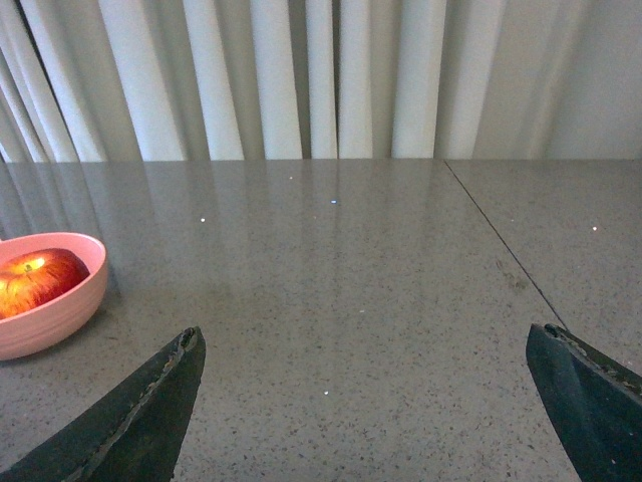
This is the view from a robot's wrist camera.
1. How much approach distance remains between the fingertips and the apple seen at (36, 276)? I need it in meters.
0.184 m
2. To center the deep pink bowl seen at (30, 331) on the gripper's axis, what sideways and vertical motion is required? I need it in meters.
left: 0.221 m, down: 0.129 m
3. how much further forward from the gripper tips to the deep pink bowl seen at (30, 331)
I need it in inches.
5.6 in
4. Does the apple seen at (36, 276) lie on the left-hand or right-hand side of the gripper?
left
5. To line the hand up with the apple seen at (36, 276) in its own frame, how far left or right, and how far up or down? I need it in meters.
left: 0.235 m, down: 0.109 m
